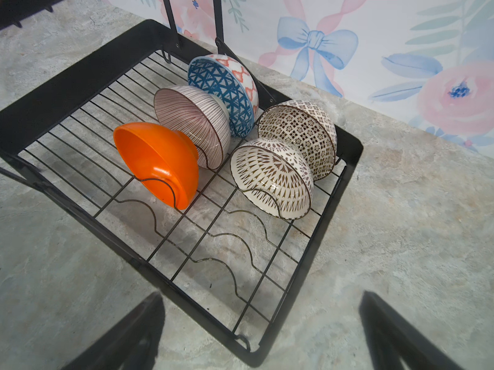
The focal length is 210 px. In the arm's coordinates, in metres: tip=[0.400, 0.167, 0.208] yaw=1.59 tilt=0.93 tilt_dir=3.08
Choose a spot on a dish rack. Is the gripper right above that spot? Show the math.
Dish rack: pixel (63, 96)
Where the gripper would land: (244, 297)
Error right in the image ~ -0.269 m
Error up in the image ~ 0.245 m
Image right, in the arm's axes = (cos(yaw), sin(yaw)) = (cos(1.59), sin(1.59)) = (-0.019, 1.000)
Image up, in the arm's axes = (-sin(yaw), cos(yaw)) = (-1.000, -0.019)
Move = error right * image right + error up * image up = -0.269 * (-0.019, 1.000) + 0.245 * (-1.000, -0.019) = (-0.240, -0.274) m
New position = tip + move = (0.400, 0.167) + (-0.240, -0.274) = (0.160, -0.107) m
Distance to move = sqrt((-0.240)**2 + (-0.274)**2) = 0.364 m
Lined up (within 0.02 m)? 0.364 >= 0.02, so no
